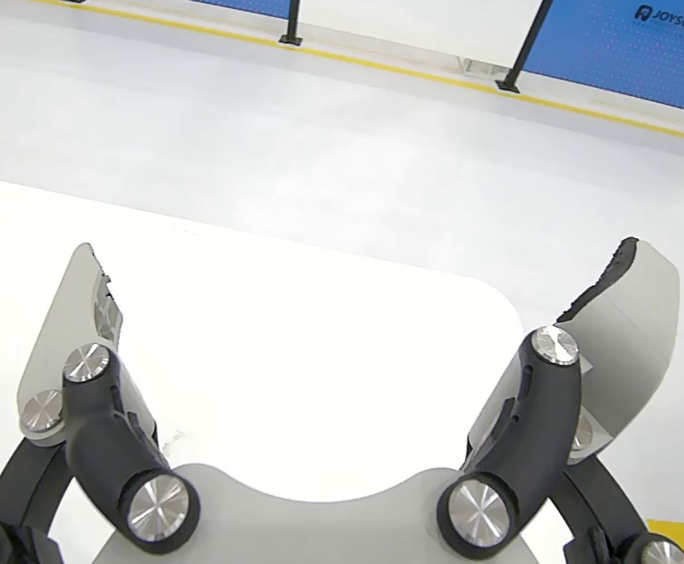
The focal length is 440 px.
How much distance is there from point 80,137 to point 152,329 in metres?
1.558

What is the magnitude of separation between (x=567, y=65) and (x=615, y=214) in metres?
1.195

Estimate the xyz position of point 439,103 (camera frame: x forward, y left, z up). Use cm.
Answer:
(217.5, -47.2, 91.2)

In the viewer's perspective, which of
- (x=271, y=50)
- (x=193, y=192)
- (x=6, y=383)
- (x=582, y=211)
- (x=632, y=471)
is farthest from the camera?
(x=271, y=50)

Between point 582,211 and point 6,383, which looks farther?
point 582,211

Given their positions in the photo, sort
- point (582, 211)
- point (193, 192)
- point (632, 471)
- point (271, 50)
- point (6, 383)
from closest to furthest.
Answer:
point (6, 383) → point (632, 471) → point (193, 192) → point (582, 211) → point (271, 50)

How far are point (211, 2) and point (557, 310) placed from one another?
2.388 metres

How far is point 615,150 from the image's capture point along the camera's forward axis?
2.257 m

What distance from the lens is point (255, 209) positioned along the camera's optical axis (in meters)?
1.489

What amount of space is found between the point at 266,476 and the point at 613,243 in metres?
1.822

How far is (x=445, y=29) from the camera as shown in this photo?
2330 mm

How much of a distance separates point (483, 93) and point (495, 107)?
0.137 meters

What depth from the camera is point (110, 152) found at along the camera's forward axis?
5.035 ft

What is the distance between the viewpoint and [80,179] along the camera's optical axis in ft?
4.715

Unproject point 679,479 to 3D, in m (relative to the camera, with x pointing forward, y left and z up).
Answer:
(1.173, -0.864, -0.515)

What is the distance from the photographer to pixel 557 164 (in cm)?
203.2

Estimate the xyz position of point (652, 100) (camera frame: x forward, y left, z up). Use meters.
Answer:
(2.614, -1.972, 1.130)

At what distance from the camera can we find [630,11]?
7.317 feet

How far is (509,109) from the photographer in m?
2.285

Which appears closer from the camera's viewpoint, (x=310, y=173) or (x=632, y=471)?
(x=632, y=471)

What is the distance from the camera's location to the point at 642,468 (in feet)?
3.848

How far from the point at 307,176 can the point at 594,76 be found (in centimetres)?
210.2

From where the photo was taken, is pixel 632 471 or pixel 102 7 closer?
pixel 632 471
